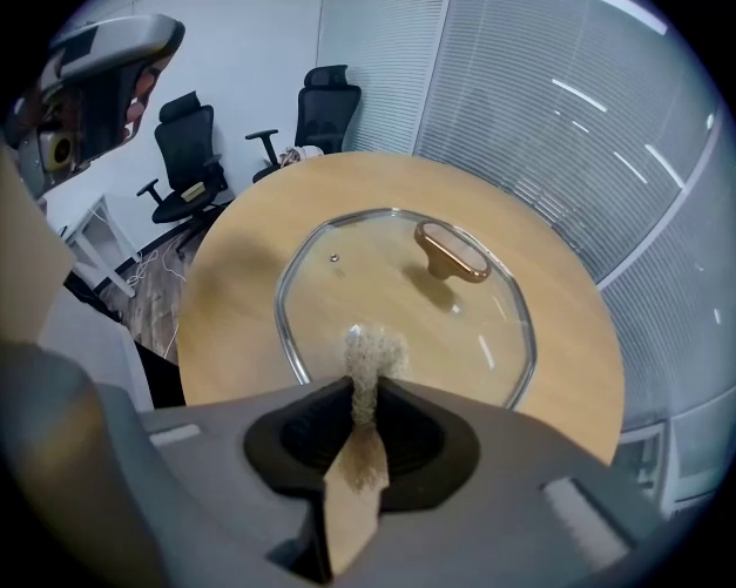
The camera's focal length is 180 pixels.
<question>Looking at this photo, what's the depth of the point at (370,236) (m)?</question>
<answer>Depth: 0.236 m.</answer>
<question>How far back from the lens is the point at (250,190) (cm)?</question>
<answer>The depth is 28.8 cm.</answer>
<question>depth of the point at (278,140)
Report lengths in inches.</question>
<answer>Depth: 46.4 in.</answer>
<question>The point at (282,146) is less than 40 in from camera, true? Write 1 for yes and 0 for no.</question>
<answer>0</answer>
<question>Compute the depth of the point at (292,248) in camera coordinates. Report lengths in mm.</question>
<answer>The camera is 209 mm from the point at (292,248).</answer>
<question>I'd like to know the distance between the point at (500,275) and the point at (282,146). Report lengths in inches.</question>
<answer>Roughly 76.1 in in a straight line.</answer>
